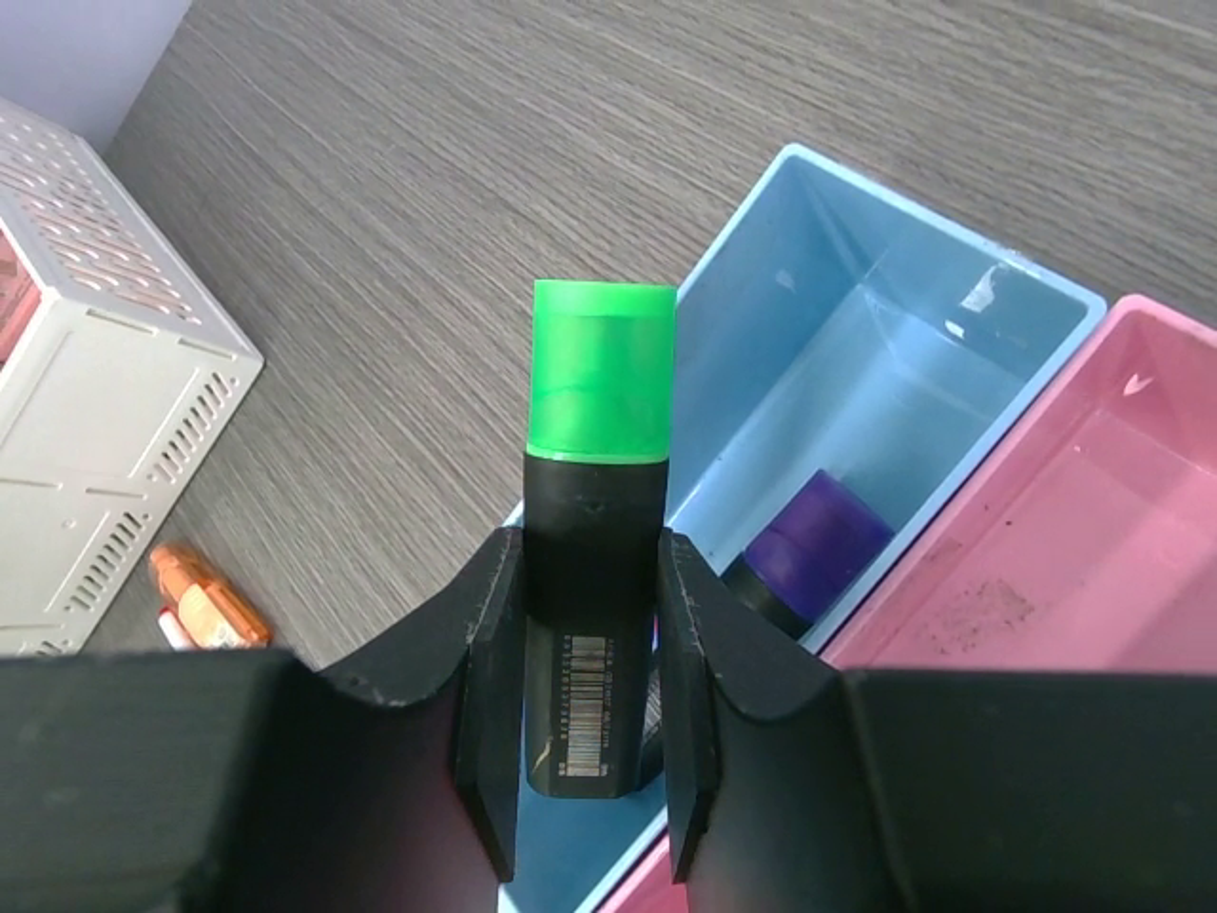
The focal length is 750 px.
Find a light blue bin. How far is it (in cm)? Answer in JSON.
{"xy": [864, 341], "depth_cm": 21.6}
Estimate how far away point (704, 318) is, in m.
0.179
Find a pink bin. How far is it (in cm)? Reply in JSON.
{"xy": [1071, 560], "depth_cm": 18.3}
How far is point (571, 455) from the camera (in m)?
0.130
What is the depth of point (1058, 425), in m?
0.161
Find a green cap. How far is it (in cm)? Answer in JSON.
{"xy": [601, 333], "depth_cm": 12.6}
